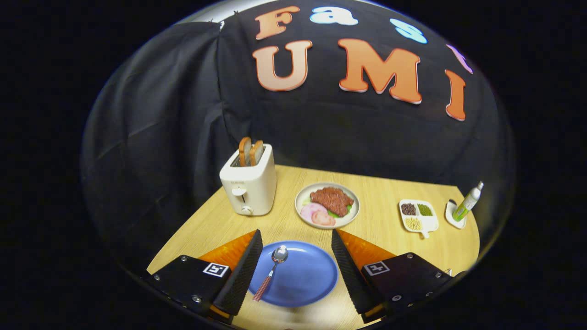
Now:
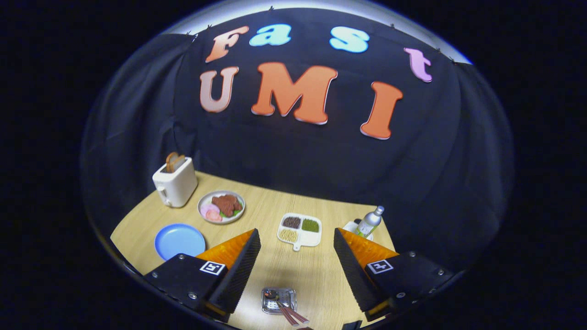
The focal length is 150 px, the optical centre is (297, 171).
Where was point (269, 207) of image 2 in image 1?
[378, 197]
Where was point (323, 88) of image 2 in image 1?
[412, 69]
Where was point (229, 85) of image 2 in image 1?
[304, 60]
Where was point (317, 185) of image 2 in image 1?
[410, 169]
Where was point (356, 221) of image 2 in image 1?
[450, 201]
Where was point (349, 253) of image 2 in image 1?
on the gripper
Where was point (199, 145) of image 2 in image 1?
[258, 134]
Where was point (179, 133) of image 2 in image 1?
[232, 121]
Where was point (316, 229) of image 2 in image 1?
[431, 213]
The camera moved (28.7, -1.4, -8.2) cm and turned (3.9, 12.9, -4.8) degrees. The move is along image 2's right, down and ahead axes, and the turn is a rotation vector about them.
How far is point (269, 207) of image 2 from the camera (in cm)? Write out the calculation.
Same point in image 1: (378, 197)
Lens distortion: too large to triangulate
Depth: about 60.8 cm
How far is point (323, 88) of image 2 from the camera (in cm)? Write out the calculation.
Same point in image 1: (412, 69)
Lens distortion: too large to triangulate
Depth: about 50.5 cm
